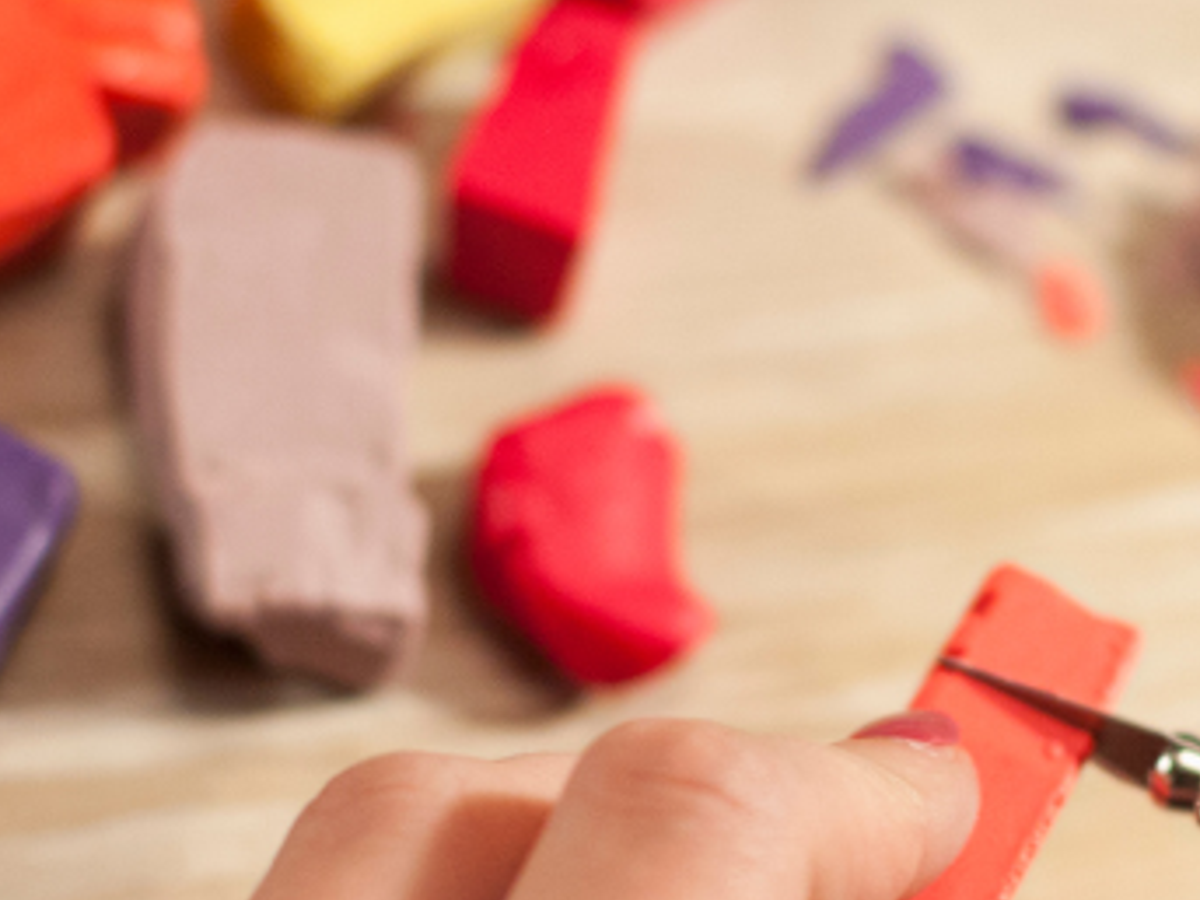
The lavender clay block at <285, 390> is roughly 3 centimeters across.
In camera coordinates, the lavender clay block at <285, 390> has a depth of 26 centimeters.
